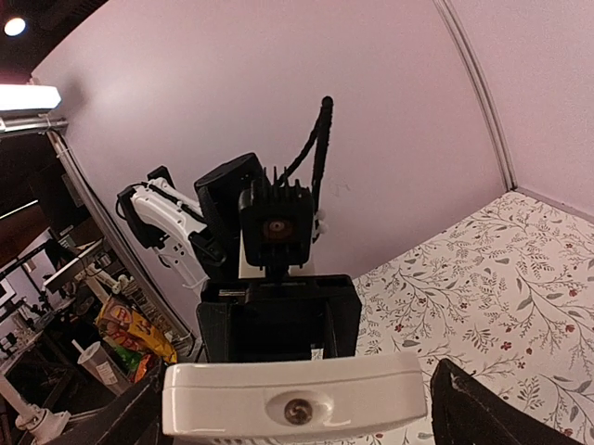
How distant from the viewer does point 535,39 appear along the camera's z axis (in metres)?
0.419

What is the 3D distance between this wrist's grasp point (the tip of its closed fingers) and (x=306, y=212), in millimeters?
81

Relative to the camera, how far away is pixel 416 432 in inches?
13.43

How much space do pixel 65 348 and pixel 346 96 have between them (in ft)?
11.684

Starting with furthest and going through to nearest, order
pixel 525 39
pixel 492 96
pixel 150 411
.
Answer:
1. pixel 492 96
2. pixel 525 39
3. pixel 150 411

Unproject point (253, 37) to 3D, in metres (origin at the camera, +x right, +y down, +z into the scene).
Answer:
(-0.100, -0.411, 0.624)

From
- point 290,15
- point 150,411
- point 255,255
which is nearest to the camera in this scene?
point 150,411

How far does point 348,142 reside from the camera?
0.715 m

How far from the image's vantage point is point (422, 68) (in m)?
0.667

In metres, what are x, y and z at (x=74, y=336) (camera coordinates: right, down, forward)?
(-2.440, 1.266, 2.704)

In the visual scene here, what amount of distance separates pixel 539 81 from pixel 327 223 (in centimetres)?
59.6

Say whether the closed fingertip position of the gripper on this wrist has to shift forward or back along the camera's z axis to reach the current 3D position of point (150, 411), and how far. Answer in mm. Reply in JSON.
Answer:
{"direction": "back", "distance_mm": 20}

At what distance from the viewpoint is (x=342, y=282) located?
0.681 feet

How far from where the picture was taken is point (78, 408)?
81.83 inches

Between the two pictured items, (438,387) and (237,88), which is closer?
(438,387)

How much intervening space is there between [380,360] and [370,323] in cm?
57.2

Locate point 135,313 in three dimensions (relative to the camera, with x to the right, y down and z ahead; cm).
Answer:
(-46.4, 26.5, 79.8)

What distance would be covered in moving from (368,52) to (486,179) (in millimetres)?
464

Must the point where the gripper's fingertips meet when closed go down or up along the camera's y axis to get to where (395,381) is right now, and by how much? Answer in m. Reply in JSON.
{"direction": "up", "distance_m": 0.016}

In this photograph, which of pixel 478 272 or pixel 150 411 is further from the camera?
pixel 478 272

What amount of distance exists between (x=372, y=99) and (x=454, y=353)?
559 millimetres

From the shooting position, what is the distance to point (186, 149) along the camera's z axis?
693 millimetres

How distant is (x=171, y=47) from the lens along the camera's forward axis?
2.018 feet

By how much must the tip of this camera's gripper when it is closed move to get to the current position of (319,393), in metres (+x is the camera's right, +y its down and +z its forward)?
(0.003, -0.016, -0.033)

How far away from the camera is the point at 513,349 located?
1.193 ft

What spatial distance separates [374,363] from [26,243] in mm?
4811
